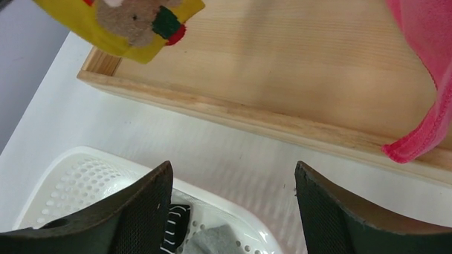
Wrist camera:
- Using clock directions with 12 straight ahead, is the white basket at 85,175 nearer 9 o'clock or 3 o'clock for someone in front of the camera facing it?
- 3 o'clock
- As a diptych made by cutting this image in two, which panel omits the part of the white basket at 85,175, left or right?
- right
